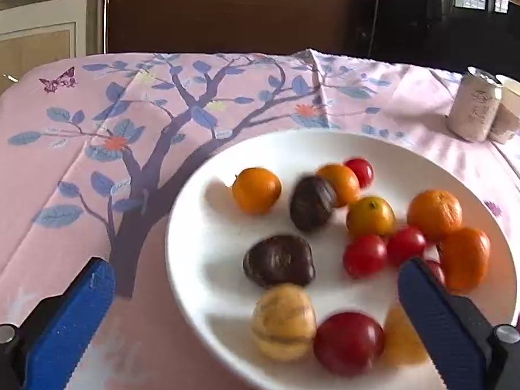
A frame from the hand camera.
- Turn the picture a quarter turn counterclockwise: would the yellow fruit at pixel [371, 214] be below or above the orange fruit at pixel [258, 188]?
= above
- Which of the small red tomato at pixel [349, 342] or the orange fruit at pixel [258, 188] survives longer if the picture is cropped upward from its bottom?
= the orange fruit
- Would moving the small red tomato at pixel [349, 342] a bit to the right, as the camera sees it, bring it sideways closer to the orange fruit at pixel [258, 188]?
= no
